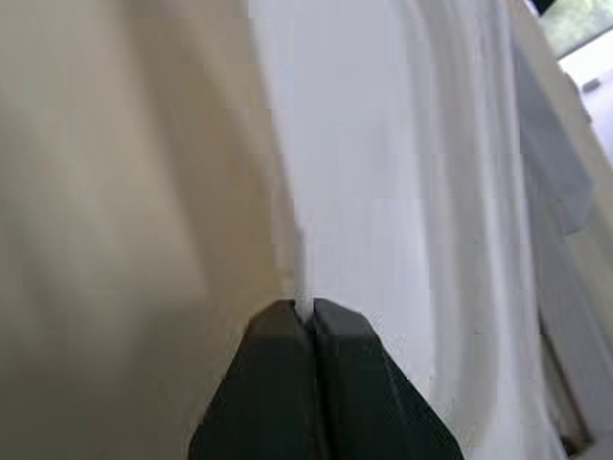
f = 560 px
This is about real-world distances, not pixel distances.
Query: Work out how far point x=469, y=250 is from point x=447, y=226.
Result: 1.1 centimeters
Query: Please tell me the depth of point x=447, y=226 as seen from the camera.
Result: 16.7 centimeters
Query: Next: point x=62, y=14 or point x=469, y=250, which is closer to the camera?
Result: point x=62, y=14
